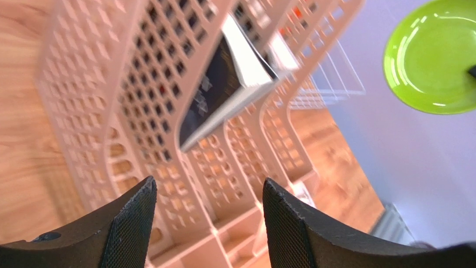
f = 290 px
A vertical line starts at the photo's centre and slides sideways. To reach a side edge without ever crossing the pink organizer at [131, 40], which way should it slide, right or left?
Right.
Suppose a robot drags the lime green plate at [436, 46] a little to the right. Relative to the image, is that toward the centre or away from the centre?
Away from the centre.
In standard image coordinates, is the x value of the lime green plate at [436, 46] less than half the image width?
No.
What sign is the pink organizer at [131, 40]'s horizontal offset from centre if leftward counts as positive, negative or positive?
Positive.
